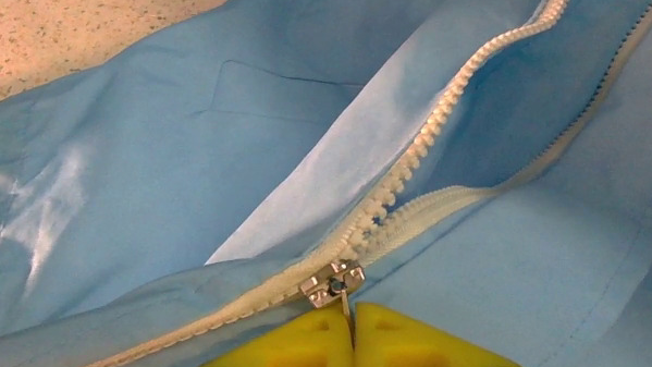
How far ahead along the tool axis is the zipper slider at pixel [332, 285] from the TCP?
0.9 centimeters
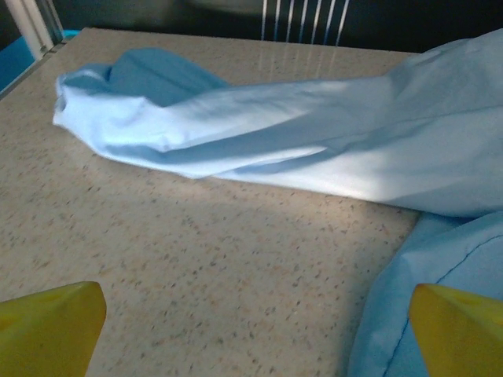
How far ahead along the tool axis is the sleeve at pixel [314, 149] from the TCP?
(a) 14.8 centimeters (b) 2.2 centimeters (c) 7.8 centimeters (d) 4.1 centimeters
(a) 14.8 centimeters
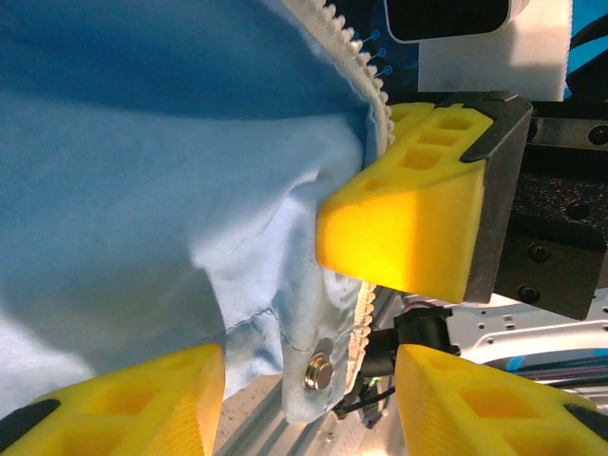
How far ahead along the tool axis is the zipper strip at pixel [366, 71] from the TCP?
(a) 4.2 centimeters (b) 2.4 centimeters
(b) 2.4 centimeters
